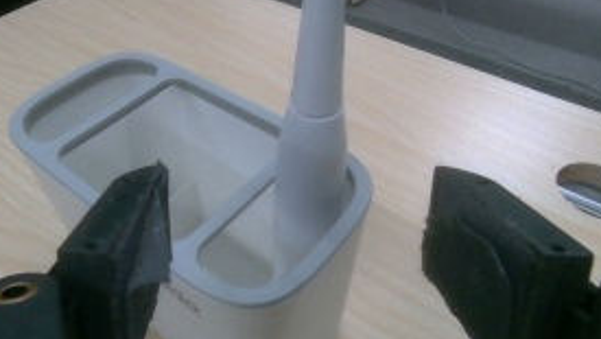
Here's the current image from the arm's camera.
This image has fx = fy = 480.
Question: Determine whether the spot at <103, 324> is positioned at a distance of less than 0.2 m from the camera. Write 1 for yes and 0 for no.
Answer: 1

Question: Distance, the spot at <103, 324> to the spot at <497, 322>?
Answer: Around 0.061 m

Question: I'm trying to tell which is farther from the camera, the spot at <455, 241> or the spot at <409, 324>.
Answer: The spot at <409, 324>

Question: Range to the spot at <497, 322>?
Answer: Around 0.079 m

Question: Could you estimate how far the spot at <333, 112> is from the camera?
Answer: Around 0.139 m

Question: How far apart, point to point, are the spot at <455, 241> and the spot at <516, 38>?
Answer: Around 1.669 m

